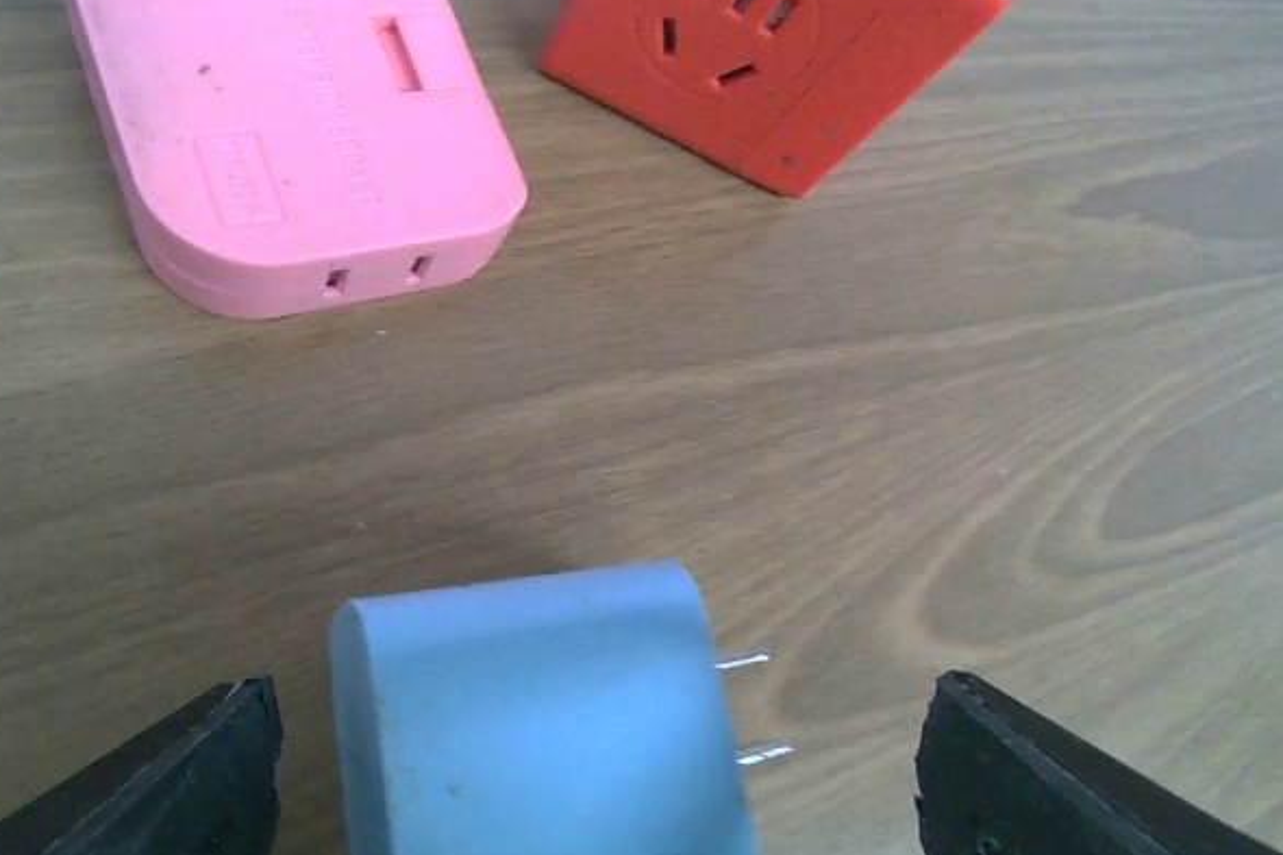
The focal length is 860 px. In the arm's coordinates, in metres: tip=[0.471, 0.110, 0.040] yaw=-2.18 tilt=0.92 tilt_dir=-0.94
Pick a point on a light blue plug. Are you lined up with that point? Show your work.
Light blue plug: pixel (531, 747)
Going straight down, the gripper lands at: (597, 732)
Error right in the picture ≈ -0.008 m
Error up in the picture ≈ -0.002 m
Picture right, in the arm's axes = (cos(yaw), sin(yaw)) = (cos(-2.18), sin(-2.18)) = (-0.572, -0.820)
Picture up, in the arm's axes = (-sin(yaw), cos(yaw)) = (0.820, -0.572)
Move = error right × picture right + error up × picture up = -0.008 × (-0.572, -0.820) + (-0.002) × (0.820, -0.572) = (0.003, 0.008) m
Target = tip + move = (0.471, 0.110) + (0.003, 0.008) = (0.474, 0.118) m
Length of the move = √(0.003² + 0.008²) = 0.009 m
Lined up (within 0.02 m)? 0.009 < 0.02, so yes
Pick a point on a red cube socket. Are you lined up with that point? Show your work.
Red cube socket: pixel (779, 16)
Going straight down, the gripper lands at: (597, 732)
Error right in the picture ≈ 0.029 m
Error up in the picture ≈ 0.110 m
Picture right, in the arm's axes = (cos(yaw), sin(yaw)) = (cos(-2.18), sin(-2.18)) = (-0.572, -0.820)
Picture up, in the arm's axes = (-sin(yaw), cos(yaw)) = (0.820, -0.572)
Move = error right × picture right + error up × picture up = 0.029 × (-0.572, -0.820) + 0.110 × (0.820, -0.572) = (0.074, -0.087) m
Target = tip + move = (0.471, 0.110) + (0.074, -0.087) = (0.545, 0.023) m
Length of the move = √(0.074² + (-0.087)²) = 0.114 m
Lined up (within 0.02 m)? 0.114 ≥ 0.02, so no
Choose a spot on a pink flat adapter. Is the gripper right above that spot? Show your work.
Pink flat adapter: pixel (279, 103)
Going straight down, the gripper lands at: (597, 732)
Error right in the picture ≈ -0.044 m
Error up in the picture ≈ 0.082 m
Picture right, in the arm's axes = (cos(yaw), sin(yaw)) = (cos(-2.18), sin(-2.18)) = (-0.572, -0.820)
Picture up, in the arm's axes = (-sin(yaw), cos(yaw)) = (0.820, -0.572)
Move = error right × picture right + error up × picture up = -0.044 × (-0.572, -0.820) + 0.082 × (0.820, -0.572) = (0.092, -0.011) m
Target = tip + move = (0.471, 0.110) + (0.092, -0.011) = (0.563, 0.099) m
Length of the move = √(0.092² + (-0.011)²) = 0.093 m
Lined up (within 0.02 m)? 0.093 ≥ 0.02, so no
